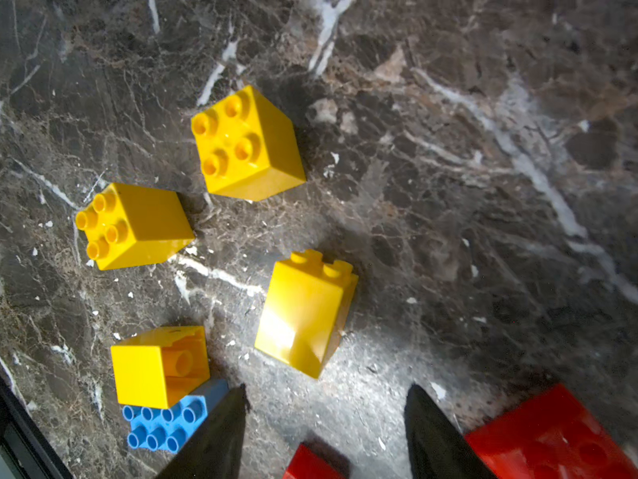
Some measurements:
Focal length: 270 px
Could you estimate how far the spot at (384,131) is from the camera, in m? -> About 0.128 m.
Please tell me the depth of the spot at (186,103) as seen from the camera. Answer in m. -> That's 0.165 m.
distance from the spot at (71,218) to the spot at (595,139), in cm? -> Roughly 31.3 cm in a straight line.
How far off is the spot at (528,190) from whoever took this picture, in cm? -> Maybe 11.0 cm.
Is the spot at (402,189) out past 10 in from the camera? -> No.
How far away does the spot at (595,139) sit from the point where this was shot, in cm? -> It's roughly 10.2 cm from the lens.
